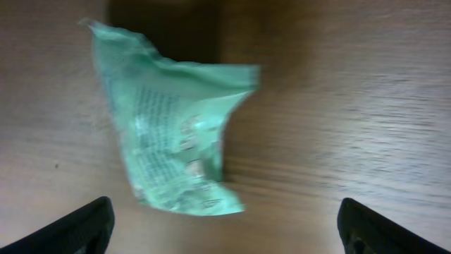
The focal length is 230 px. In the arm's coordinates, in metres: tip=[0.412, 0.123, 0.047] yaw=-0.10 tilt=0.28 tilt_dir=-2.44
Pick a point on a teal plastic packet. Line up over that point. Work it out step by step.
Teal plastic packet: pixel (174, 99)
Where the gripper would land: (241, 133)
Error right in the picture: about -0.026 m
Error up in the picture: about 0.037 m
Picture right, in the arm's axes = (cos(yaw), sin(yaw)) = (cos(-0.10), sin(-0.10)) = (0.995, -0.100)
Picture up, in the arm's axes = (-sin(yaw), cos(yaw)) = (0.100, 0.995)
Move = error right * picture right + error up * picture up = -0.026 * (0.995, -0.100) + 0.037 * (0.100, 0.995) = (-0.022, 0.039) m
Target = tip + move = (0.412, 0.123) + (-0.022, 0.039) = (0.390, 0.162) m
Distance to move = sqrt((-0.022)^2 + 0.039^2) = 0.045 m
Lined up already (within 0.02 m)? 0.045 >= 0.02, so no
